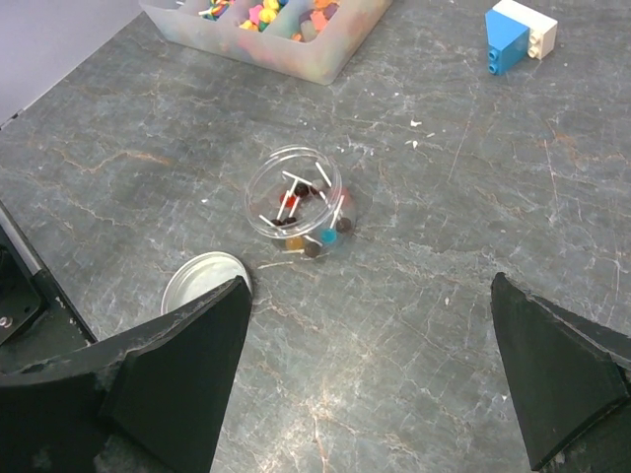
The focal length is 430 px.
Which way is the jar from the fingertips, left or right, and how far?
0.069 metres to the left to line up with the jar.

Estimate how much forward motion is left before the fingertips draw level with the blue-and-white block seen at (507,33).
About 0.320 metres, forward only.

Checking alignment with the blue-and-white block seen at (507,33): does the arm go left or right?
For the blue-and-white block seen at (507,33), it's right.

Along the approach direction, how far is the jar past the fingertips?
Roughly 0.198 metres.

